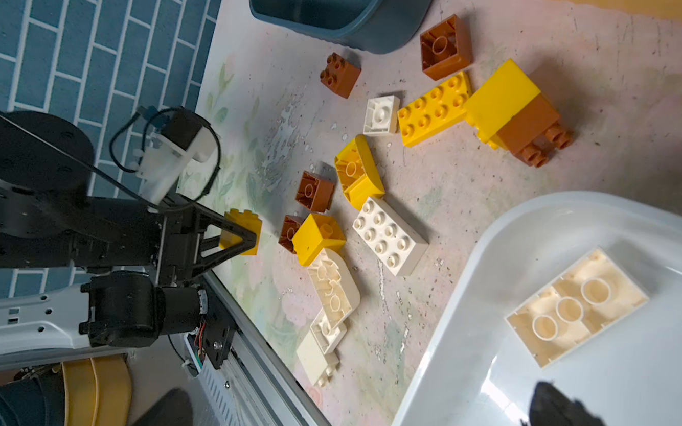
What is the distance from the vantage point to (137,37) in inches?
25.59

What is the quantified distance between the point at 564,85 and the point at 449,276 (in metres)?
0.144

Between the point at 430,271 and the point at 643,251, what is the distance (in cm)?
13.4

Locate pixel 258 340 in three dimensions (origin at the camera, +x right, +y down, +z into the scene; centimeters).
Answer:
(-10.1, 15.0, 44.1)

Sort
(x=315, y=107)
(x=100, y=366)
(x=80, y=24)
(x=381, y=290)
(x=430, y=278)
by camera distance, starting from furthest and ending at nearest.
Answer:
(x=100, y=366) > (x=80, y=24) > (x=315, y=107) > (x=381, y=290) > (x=430, y=278)

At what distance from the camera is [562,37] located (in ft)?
0.719

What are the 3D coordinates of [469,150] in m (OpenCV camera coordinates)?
(0.099, -0.045, 0.259)

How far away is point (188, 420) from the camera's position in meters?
0.095

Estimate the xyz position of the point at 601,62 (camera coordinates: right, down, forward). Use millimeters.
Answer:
(159, -86, 202)

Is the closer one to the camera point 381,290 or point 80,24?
point 381,290

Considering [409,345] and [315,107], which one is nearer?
[409,345]

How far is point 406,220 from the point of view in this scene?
29.5 centimetres

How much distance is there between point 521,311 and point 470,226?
0.231 ft

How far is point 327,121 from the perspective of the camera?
1.270ft

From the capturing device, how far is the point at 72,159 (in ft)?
0.742

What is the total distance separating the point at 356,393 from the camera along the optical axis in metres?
0.315

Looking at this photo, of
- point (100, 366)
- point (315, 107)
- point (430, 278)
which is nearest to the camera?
point (430, 278)

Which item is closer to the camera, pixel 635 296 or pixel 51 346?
pixel 635 296

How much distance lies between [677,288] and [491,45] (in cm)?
18.5

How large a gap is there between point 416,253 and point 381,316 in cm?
6.8

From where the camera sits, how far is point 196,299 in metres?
0.520

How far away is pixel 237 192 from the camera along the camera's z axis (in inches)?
20.52

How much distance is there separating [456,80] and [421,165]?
6.8cm
